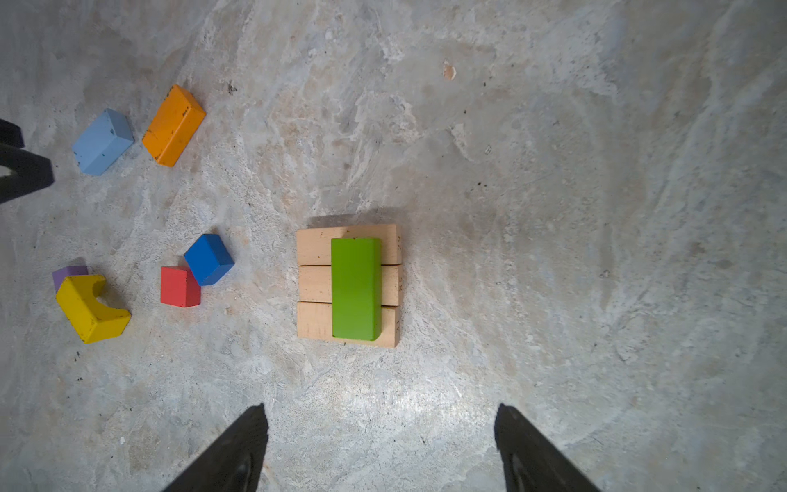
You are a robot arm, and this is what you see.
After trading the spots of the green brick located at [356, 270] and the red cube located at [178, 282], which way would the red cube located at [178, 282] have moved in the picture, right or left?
right

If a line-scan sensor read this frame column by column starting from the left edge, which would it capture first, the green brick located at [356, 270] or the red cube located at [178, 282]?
the red cube

